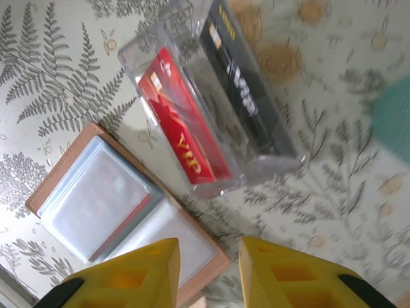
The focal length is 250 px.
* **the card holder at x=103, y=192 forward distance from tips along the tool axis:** 3.9 in
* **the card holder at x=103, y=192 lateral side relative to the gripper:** left
